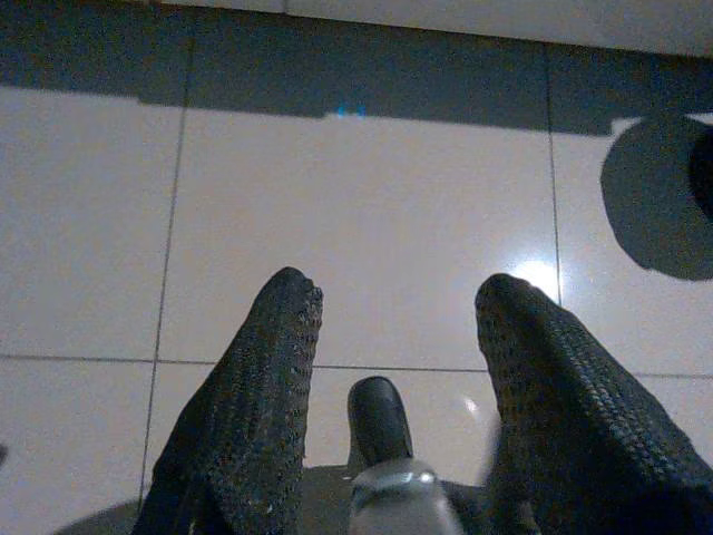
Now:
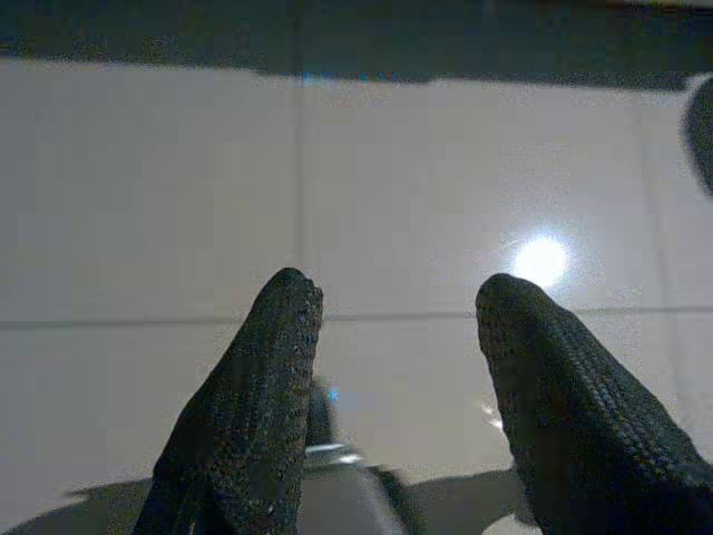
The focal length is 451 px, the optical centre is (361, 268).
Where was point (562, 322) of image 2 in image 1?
on the gripper
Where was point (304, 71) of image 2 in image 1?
[192, 102]
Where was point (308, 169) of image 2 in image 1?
[185, 205]
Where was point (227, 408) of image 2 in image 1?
on the gripper
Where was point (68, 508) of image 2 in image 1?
out of view
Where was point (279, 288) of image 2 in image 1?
on the gripper
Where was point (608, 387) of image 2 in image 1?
on the gripper
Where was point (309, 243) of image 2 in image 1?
[177, 282]
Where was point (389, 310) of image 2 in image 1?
hidden
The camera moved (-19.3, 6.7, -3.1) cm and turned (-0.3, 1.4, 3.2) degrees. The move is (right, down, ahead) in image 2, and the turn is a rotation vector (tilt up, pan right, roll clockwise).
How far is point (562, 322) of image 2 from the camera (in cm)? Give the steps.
Match in image 1: it moves with the camera, so can't triangulate
Estimated depth ≈ 7.7 cm
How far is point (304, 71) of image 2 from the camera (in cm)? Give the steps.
Match in image 1: (192, 102)
Lens distortion: small
Without the rotation = (192, 102) rotated by (0.3, -1.4, -3.2) degrees = (170, 108)
Shift in x = 170 - 304 = -134 px
Pixels from centre = 170 - 361 = -191 px
Depth = (focal length * move right - pixels from centre * move ahead) / shift = (451 * (-19.3) - (-191) * (-3.1)) / (-134) = (-8704.3 - 592.1) / (-134) = -9296.4 / (-134) = 69.4 cm
